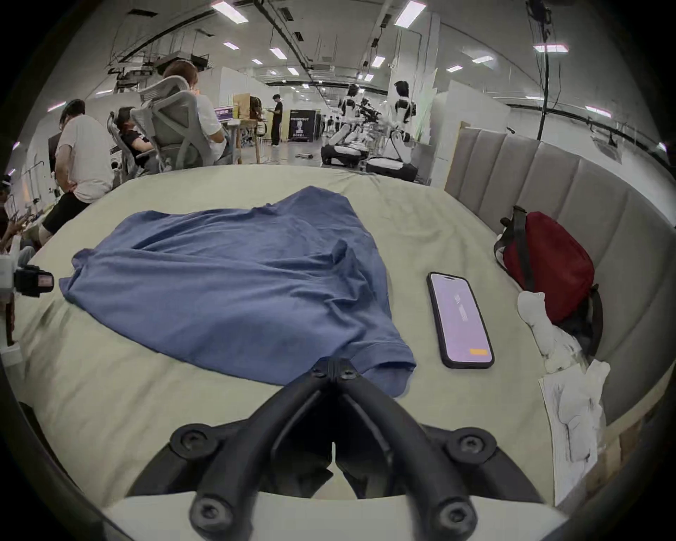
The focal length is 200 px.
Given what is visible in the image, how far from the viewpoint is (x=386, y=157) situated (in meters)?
2.766

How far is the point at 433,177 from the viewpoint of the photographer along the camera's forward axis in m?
2.478

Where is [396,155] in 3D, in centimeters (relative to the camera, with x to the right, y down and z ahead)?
(94.2, -184.2, 279.2)

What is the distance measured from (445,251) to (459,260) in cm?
3.5

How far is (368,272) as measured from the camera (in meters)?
0.266

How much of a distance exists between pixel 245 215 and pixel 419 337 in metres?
0.374

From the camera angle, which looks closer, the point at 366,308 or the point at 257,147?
the point at 366,308

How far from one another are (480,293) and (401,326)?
7.19 inches

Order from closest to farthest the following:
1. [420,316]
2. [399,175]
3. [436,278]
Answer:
1. [420,316]
2. [436,278]
3. [399,175]

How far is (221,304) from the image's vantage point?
0.202 metres

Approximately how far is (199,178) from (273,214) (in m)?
0.580

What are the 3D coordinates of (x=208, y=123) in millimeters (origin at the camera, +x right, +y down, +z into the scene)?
(-669, -760, 701)

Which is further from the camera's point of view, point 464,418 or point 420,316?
point 420,316

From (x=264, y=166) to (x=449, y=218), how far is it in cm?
78.3

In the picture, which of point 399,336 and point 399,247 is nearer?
point 399,336

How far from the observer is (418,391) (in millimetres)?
165

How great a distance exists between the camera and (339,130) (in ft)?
9.754

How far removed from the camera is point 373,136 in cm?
300.5

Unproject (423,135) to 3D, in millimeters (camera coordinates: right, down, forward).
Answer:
(1358, -2149, 2528)

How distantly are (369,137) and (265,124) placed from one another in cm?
211.5

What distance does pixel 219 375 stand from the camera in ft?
0.496

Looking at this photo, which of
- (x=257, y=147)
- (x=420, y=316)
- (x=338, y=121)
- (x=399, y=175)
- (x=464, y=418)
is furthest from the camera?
(x=338, y=121)

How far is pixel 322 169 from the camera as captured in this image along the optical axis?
808 mm
